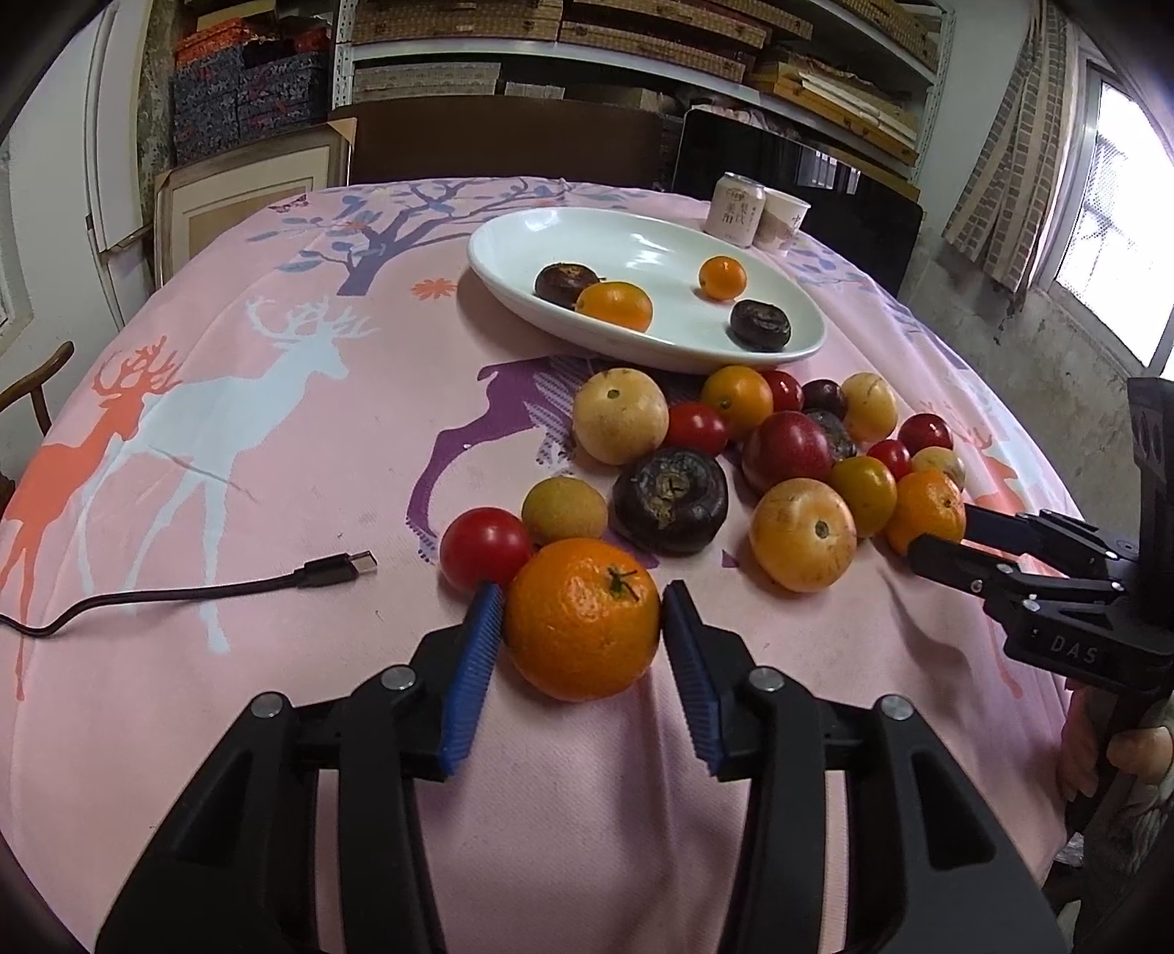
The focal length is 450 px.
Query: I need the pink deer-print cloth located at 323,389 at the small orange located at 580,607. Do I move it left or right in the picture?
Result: Right
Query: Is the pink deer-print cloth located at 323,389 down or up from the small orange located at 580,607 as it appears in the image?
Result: Up
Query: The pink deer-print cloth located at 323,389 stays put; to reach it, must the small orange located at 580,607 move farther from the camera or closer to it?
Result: Farther
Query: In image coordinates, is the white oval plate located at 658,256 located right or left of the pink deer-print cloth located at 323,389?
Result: Right
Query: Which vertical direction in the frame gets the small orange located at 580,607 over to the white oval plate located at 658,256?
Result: Up
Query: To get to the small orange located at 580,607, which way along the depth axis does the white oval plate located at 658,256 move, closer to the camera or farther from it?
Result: Closer
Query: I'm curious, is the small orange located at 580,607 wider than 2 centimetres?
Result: Yes
